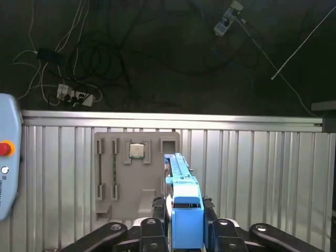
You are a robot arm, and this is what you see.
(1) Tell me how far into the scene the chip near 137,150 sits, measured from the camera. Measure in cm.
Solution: 48.8 centimetres
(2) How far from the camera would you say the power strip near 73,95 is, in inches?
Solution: 50.5 inches
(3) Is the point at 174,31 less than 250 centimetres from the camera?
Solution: yes
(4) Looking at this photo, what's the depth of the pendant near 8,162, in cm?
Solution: 46.5 centimetres
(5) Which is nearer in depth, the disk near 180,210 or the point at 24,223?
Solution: the disk near 180,210
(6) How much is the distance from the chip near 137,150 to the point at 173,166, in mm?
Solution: 293 millimetres
